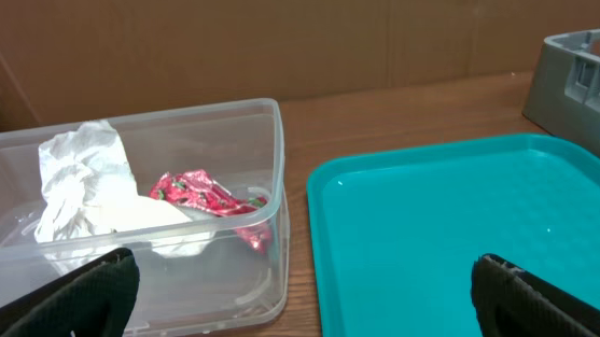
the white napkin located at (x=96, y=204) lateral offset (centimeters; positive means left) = 19.3
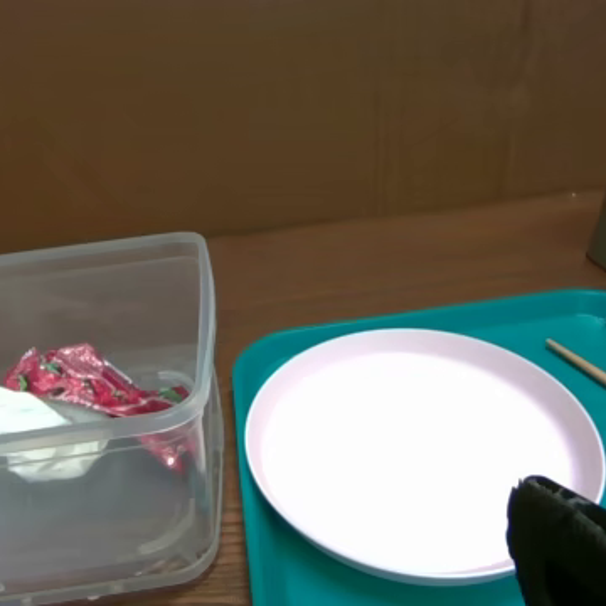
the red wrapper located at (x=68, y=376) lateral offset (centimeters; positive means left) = 11.5
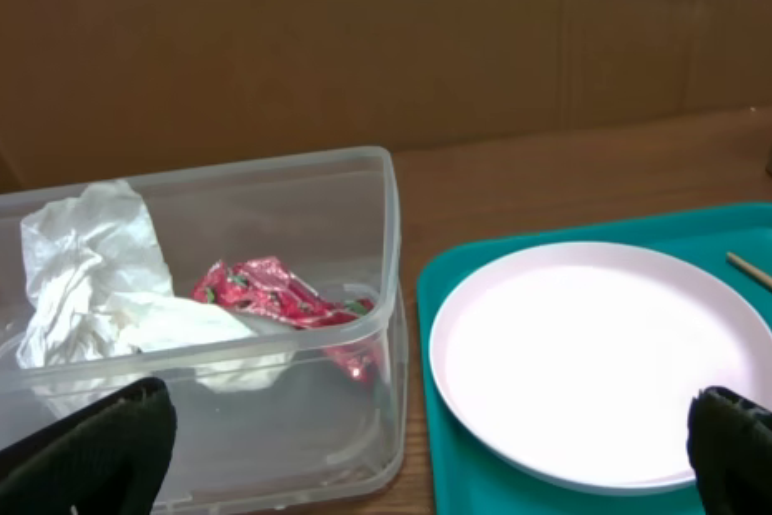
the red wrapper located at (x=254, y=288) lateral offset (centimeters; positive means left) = 11.5
